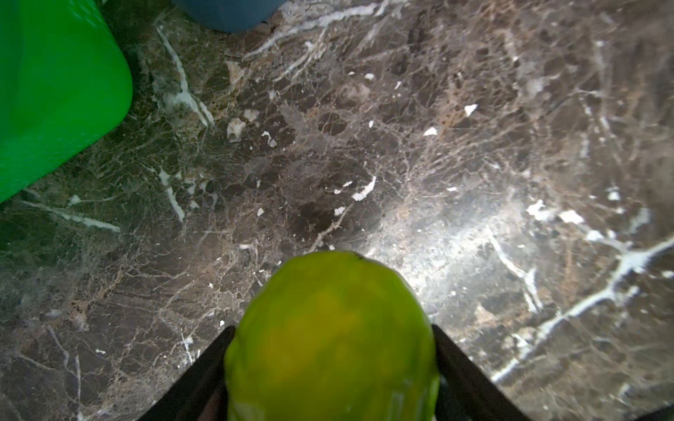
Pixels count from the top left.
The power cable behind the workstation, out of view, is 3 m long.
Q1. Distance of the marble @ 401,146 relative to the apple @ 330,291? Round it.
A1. ~5 in

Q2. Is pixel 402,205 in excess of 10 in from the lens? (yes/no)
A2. No

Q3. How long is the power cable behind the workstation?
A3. The power cable is 3 m long.

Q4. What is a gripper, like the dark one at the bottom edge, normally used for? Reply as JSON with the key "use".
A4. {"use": "grasping and holding objects"}

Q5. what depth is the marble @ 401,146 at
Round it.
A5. ~6 in

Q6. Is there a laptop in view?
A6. No, there isn't.

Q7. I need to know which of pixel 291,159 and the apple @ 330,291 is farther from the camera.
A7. Pixel 291,159

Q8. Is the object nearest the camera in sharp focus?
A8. No, it looks blurry.

